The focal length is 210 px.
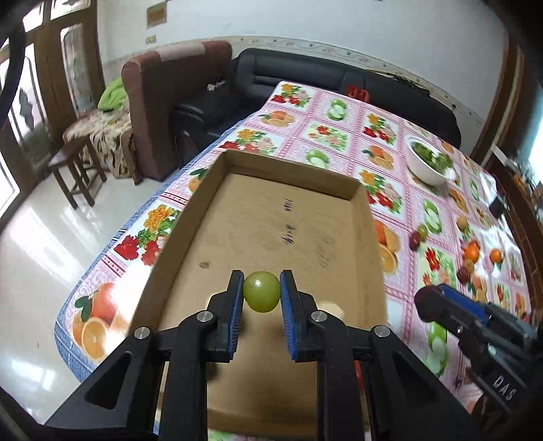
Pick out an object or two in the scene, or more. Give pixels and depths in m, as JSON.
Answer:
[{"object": "cardboard tray", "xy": [291, 176], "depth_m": 0.290}, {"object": "green grape-like fruit", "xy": [262, 296], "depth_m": 0.110}]

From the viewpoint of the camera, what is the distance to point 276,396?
131 millimetres

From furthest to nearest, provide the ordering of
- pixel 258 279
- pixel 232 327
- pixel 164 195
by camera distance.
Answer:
pixel 164 195 > pixel 258 279 > pixel 232 327

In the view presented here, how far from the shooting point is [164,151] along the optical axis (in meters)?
1.28

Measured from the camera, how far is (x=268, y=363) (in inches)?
5.93

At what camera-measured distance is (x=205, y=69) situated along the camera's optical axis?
1.19m

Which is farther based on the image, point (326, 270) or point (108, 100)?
point (108, 100)

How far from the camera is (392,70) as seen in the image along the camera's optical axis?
3.426ft

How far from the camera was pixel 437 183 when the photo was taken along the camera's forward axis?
0.33 m

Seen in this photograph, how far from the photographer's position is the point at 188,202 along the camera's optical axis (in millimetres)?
211

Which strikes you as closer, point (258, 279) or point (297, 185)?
point (258, 279)

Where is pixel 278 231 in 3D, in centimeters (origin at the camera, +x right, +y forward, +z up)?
(2.0, 24.2, -1.1)

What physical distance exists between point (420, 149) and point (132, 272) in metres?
0.56

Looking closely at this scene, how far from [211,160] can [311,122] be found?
268mm

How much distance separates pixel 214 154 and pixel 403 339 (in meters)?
0.39

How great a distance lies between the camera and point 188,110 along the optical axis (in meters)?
1.10

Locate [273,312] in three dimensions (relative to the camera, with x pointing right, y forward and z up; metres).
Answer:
(0.011, 0.181, -0.084)

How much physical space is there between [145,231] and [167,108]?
123.0cm
